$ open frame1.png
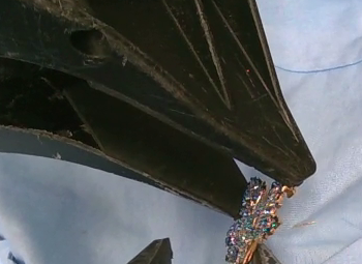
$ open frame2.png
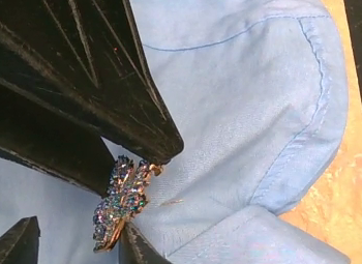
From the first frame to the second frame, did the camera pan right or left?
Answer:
right
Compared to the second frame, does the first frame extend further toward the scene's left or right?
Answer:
left
